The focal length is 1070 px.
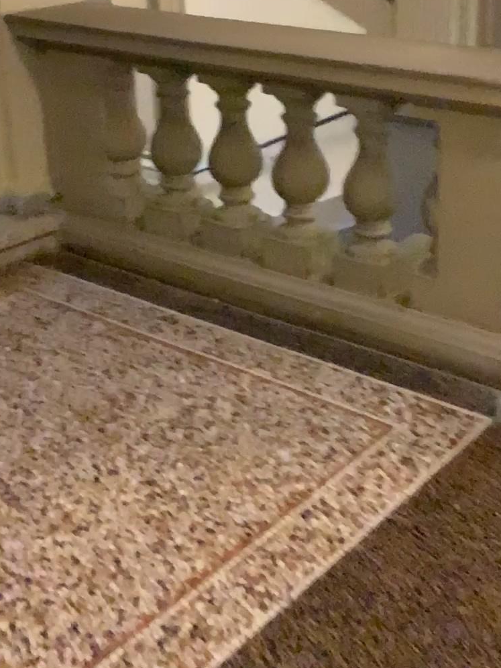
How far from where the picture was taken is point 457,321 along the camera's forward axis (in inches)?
116

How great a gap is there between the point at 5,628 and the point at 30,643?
0.07 metres

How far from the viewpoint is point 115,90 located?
3.61 meters

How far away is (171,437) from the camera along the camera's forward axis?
278 centimetres

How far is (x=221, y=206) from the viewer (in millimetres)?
3510

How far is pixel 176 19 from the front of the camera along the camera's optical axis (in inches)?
131

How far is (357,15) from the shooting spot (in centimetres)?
333

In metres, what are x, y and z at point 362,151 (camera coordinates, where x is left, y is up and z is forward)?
(-0.33, 0.54, 3.10)

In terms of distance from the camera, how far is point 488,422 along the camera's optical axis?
2768 millimetres

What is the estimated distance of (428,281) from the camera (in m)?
3.04

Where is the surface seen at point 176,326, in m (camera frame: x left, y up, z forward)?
(0.23, 0.02, 3.36)

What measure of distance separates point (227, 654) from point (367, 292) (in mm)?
1391

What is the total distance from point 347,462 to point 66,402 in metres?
0.81

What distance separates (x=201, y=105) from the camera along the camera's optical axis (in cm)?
345

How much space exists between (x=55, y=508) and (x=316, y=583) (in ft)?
2.13

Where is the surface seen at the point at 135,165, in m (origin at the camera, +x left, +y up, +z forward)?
(0.39, 0.58, 3.67)
